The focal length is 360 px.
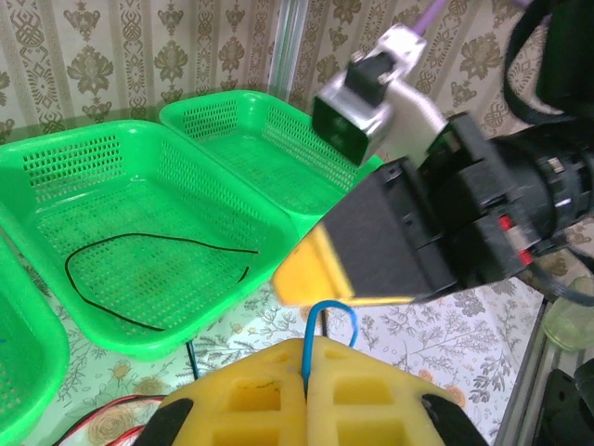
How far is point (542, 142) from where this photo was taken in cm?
16.7

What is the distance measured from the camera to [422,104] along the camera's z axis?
173 millimetres

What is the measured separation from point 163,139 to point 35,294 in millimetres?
324

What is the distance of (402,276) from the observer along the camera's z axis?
0.150m

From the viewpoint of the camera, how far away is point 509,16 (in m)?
0.553

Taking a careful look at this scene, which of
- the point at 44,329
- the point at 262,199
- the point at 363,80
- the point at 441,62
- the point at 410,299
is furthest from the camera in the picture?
the point at 441,62

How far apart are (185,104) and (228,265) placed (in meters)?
0.328

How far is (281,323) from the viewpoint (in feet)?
1.544

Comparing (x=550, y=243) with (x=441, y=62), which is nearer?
(x=550, y=243)

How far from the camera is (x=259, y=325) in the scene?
46.1 centimetres

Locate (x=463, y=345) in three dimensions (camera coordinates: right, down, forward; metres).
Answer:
(0.232, 0.172, 0.509)

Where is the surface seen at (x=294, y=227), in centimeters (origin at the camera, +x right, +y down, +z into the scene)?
(-0.7, 0.5, 46.8)

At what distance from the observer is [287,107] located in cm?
74.3

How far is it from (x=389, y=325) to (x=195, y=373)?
0.870ft

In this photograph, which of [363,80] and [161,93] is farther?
[161,93]

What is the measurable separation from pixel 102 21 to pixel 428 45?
0.532 meters

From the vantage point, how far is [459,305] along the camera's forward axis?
566 mm

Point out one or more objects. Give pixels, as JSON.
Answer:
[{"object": "loose black cable", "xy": [156, 236]}, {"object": "blue cable", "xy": [309, 338]}]
